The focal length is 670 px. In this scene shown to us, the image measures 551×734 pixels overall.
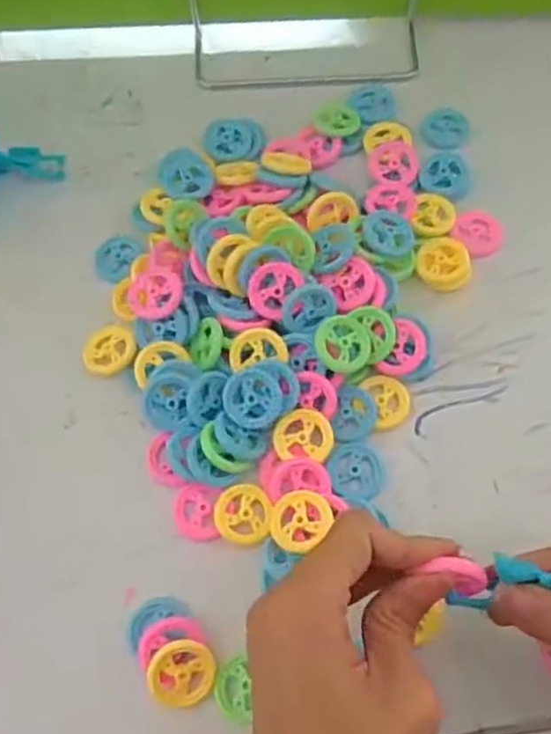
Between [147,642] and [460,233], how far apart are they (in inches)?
10.93

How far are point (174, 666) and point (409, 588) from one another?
11.8 cm

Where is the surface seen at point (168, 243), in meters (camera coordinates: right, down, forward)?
(-0.060, -0.069, 0.375)

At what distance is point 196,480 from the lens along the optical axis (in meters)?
0.326

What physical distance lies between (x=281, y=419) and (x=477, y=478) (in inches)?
4.17

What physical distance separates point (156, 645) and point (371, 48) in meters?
0.394

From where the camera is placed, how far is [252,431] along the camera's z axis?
1.105 feet

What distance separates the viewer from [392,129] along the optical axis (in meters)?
0.417

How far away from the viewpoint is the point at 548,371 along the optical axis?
1.174 feet

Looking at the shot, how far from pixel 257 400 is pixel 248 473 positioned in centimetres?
3.7

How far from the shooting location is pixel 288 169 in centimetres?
38.9

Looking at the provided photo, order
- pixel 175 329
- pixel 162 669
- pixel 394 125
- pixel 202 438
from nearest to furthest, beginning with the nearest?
1. pixel 162 669
2. pixel 202 438
3. pixel 175 329
4. pixel 394 125

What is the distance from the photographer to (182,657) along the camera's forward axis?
294mm

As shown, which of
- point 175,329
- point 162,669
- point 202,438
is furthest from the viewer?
point 175,329

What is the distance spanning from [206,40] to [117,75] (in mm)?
67

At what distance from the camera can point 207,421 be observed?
339mm

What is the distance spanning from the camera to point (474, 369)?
0.360 metres

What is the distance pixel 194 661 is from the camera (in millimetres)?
293

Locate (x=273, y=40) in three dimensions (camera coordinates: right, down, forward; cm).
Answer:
(-0.1, -22.5, 46.6)

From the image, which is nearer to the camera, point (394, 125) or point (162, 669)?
point (162, 669)

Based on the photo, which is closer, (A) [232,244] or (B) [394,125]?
(A) [232,244]

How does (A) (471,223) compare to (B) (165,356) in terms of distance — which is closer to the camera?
(B) (165,356)

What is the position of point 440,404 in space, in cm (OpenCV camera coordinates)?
(8.8, 2.0, 35.3)
